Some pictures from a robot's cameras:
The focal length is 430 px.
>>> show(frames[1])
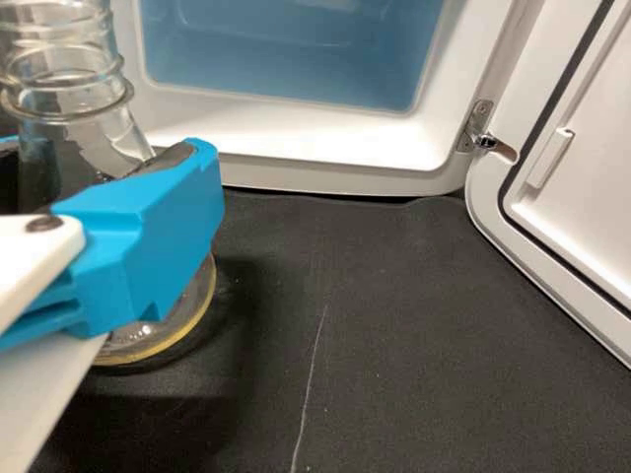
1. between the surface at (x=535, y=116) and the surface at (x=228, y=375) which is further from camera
the surface at (x=535, y=116)
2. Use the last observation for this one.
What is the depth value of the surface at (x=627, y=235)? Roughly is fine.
21 centimeters
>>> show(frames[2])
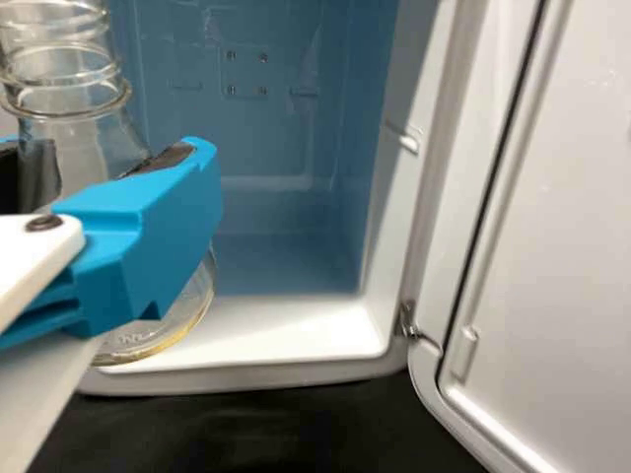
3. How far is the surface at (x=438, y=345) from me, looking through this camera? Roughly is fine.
30 centimeters
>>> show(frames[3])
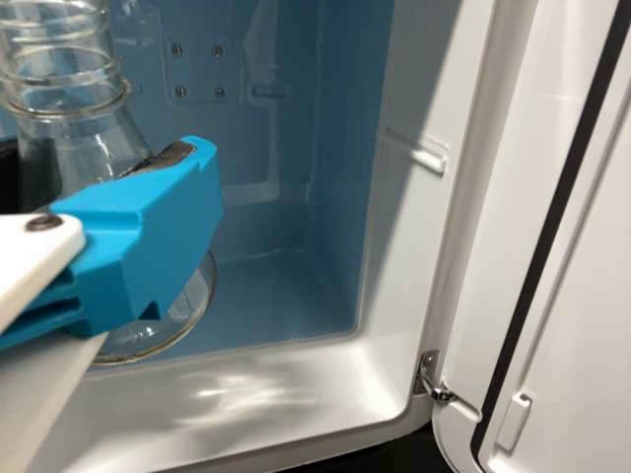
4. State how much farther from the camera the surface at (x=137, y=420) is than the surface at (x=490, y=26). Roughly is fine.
8 centimeters
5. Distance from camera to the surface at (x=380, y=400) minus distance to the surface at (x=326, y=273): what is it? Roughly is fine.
-11 centimeters
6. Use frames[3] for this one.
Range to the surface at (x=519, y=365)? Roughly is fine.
21 centimeters
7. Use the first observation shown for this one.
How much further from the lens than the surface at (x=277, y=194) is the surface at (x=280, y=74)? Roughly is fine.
8 centimeters
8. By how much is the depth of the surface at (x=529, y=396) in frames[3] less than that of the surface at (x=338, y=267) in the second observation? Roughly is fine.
22 centimeters
